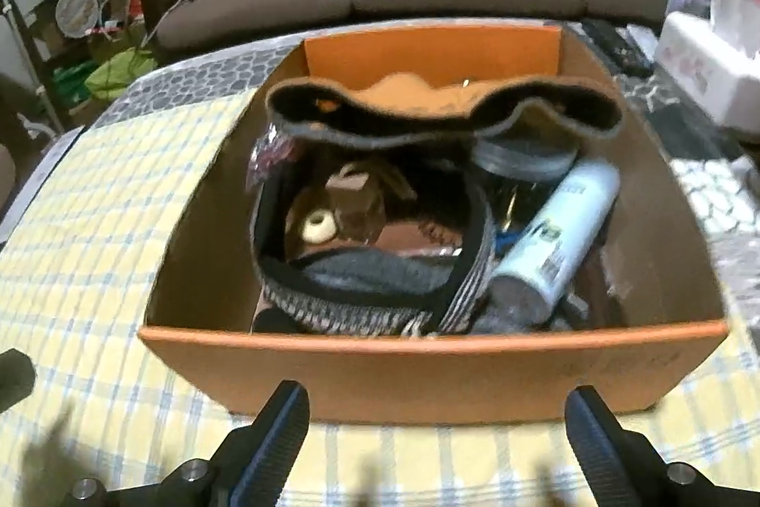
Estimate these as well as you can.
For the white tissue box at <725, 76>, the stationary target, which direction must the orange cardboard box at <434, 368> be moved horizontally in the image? Right
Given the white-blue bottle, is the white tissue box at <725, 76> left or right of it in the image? Right
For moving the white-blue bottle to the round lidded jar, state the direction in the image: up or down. Up
